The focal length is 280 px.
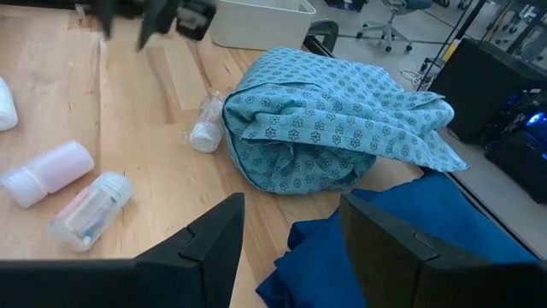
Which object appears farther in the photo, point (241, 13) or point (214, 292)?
point (241, 13)

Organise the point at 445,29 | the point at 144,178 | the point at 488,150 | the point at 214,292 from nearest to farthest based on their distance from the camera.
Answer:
the point at 214,292
the point at 144,178
the point at 488,150
the point at 445,29

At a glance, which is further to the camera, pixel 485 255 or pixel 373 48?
pixel 373 48

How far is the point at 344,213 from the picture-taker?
0.100 meters

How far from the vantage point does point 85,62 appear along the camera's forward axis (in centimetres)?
38.8

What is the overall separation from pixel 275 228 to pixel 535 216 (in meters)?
2.069

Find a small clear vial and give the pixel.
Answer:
(205,129)

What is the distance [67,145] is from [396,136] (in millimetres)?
300

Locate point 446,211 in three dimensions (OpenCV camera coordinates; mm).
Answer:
(157, 50, 248)

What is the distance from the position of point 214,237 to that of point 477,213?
28.5cm

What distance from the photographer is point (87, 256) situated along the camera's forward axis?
212 mm

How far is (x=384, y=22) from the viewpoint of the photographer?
3.621 metres

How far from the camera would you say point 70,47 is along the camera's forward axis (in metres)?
0.407

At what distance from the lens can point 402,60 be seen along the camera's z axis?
10.066ft

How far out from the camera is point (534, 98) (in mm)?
1845

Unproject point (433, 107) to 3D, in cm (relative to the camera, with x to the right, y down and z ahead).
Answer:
(18.0, -5.4, 30.7)

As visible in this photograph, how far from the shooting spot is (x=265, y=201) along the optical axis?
0.286 meters

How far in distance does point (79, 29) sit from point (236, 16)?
0.255m
